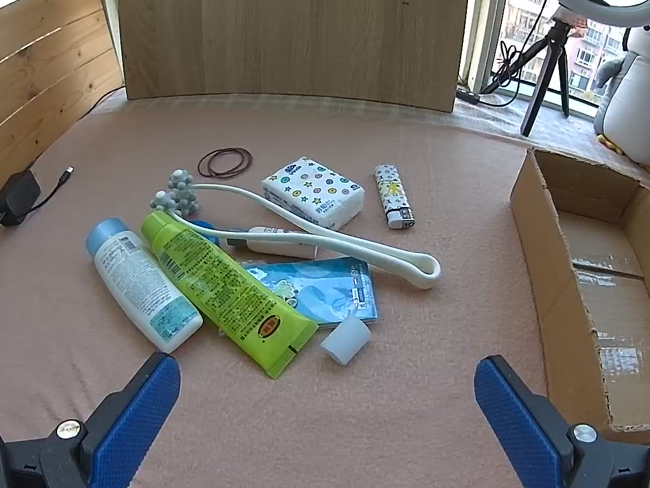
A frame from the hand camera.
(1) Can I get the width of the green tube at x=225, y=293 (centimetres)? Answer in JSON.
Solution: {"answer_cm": 4.4}
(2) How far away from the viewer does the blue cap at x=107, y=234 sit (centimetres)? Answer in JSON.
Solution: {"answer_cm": 25.4}
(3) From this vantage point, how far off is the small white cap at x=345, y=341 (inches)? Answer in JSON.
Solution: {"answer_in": 8.5}
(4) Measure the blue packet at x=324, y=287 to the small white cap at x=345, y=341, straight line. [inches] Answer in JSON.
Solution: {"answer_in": 1.9}
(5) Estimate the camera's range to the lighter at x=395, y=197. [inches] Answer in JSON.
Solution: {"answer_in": 12.2}
